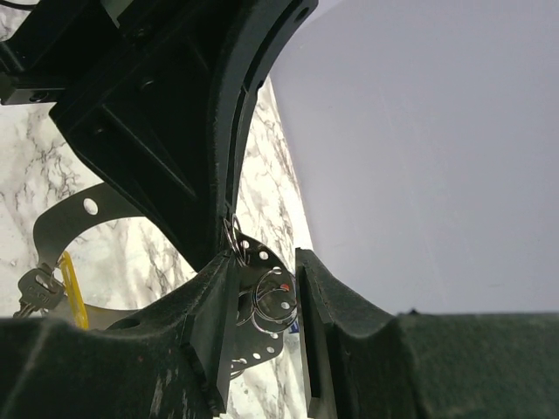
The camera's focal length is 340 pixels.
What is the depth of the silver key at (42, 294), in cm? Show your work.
Real span: about 2.3 cm
Endpoints: (20, 292), (62, 297)
Span in the image = sqrt((62 - 20)^2 + (297 - 292)^2) = 42 px
Distance = focal length * real span / span in the image = 340 * 2.3 / 42 = 18.6 cm
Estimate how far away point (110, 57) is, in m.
0.11
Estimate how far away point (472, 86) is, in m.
0.60
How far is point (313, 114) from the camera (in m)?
0.80
